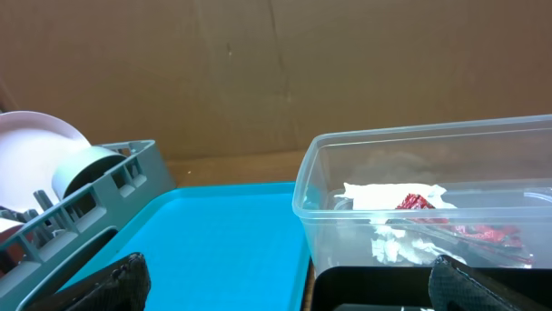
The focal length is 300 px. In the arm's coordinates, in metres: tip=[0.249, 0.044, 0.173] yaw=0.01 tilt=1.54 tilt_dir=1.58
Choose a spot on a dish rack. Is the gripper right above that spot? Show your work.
Dish rack: pixel (64, 235)
Where the gripper would land: below the picture
Offset right in the picture ≈ -0.321 m
Offset up in the picture ≈ 0.230 m
Picture right, in the arm's axes = (cos(yaw), sin(yaw)) = (cos(0.01), sin(0.01)) = (1.000, 0.010)
Picture up, in the arm's axes = (-sin(yaw), cos(yaw)) = (-0.010, 1.000)
Move = offset right × picture right + offset up × picture up = -0.321 × (1.000, 0.010) + 0.230 × (-0.010, 1.000) = (-0.323, 0.227) m
New position = tip + move = (0.249, 0.044) + (-0.323, 0.227) = (-0.074, 0.271) m
Length of the move = √((-0.323)² + 0.227²) = 0.395 m
Lined up (within 0.02 m)? 0.395 ≥ 0.02, so no
